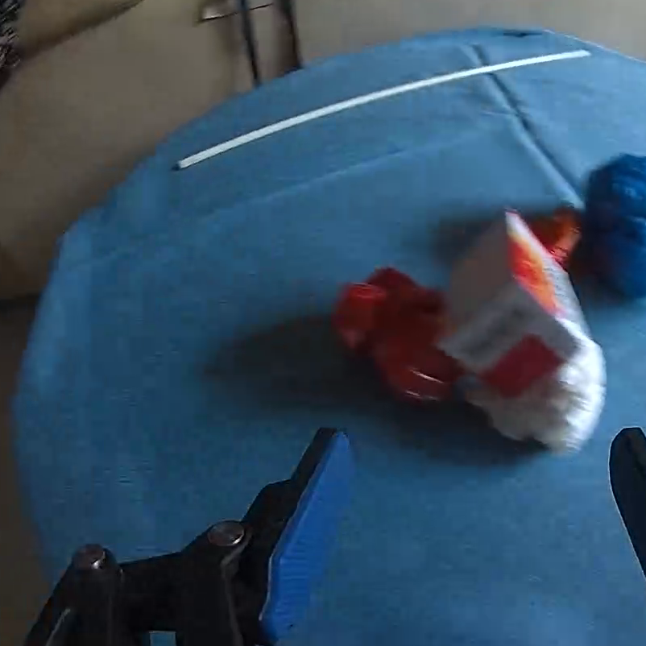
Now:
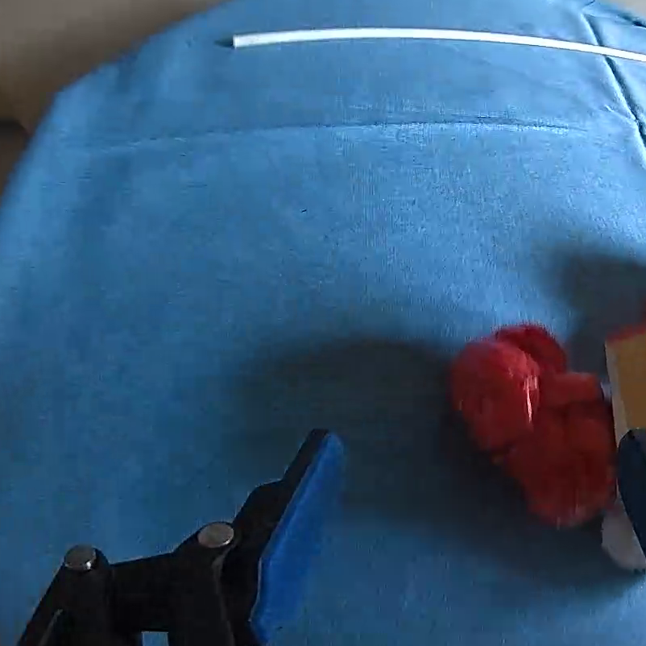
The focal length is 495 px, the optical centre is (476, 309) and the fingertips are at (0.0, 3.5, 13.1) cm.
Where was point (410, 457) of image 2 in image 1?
[348, 401]
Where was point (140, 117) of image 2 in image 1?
[122, 233]
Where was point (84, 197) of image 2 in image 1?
[92, 293]
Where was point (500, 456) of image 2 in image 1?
[391, 375]
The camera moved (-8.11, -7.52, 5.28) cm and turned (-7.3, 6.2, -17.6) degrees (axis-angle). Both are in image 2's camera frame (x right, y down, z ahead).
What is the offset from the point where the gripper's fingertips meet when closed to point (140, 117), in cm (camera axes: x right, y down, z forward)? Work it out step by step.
Same point in image 1: (122, 233)
Lens distortion: too large to triangulate
Depth ≈ 22.2 cm
Right of the camera ≈ -19.5 cm
Down from the camera ≈ -11.1 cm
Offset = (right, down, depth) - fingertips = (-19.5, -11.1, 22.2) - (0.0, 3.5, 13.1) = (-19.5, -14.6, 9.1) cm
Is that point where the fingertips would close? no
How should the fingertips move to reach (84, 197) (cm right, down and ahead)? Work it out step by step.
Same point in image 1: (92, 293)
Lens distortion: too large to triangulate
Depth ≈ 18.4 cm
Right of the camera ≈ -19.4 cm
Down from the camera ≈ -5.5 cm
Offset = (right, down, depth) - fingertips = (-19.4, -5.5, 18.4) - (0.0, 3.5, 13.1) = (-19.4, -9.0, 5.3) cm
Is that point where the fingertips would close? no
